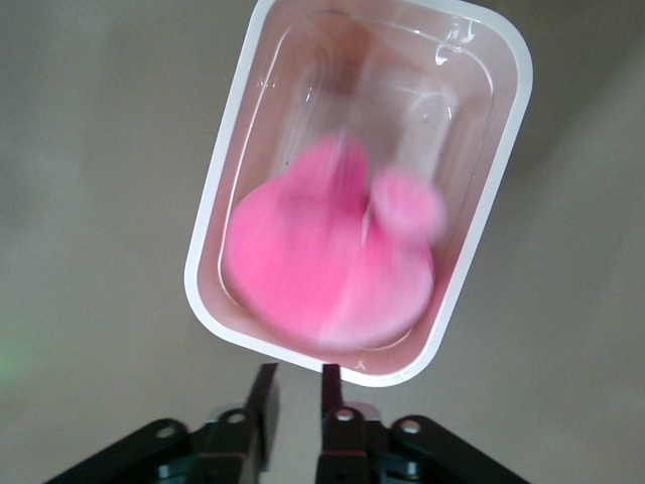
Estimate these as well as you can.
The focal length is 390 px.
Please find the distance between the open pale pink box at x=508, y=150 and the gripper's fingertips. 25.6 cm.
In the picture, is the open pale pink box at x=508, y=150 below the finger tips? No.
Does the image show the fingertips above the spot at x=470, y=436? Yes.
